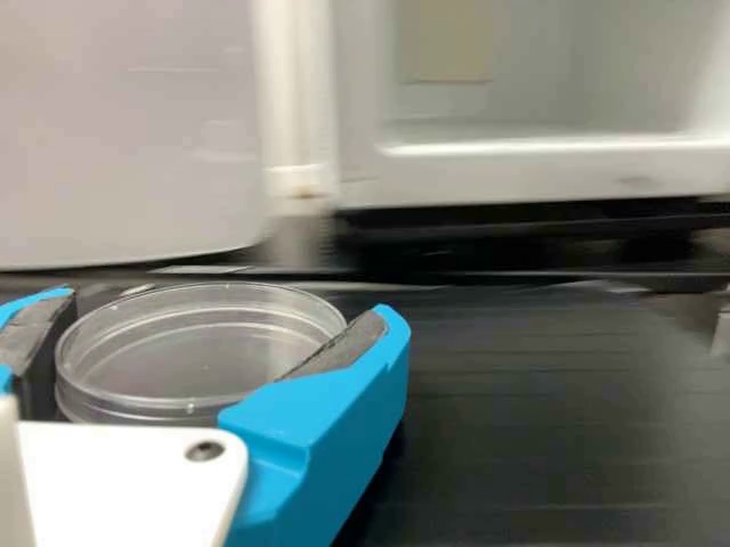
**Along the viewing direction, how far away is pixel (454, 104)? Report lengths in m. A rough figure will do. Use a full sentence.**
From the viewpoint of this photo, pixel (454, 104) is 0.55 m away.

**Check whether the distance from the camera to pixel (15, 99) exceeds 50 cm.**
No

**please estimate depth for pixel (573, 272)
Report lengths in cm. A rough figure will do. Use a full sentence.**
Measured from the camera, pixel (573, 272) is 30 cm away.

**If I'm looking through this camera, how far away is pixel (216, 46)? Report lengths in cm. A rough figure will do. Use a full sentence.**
The range from the camera to pixel (216, 46) is 28 cm.

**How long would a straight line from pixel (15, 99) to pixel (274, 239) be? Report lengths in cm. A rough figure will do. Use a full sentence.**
The direct distance between pixel (15, 99) and pixel (274, 239) works out to 17 cm.

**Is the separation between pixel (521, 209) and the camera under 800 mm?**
Yes

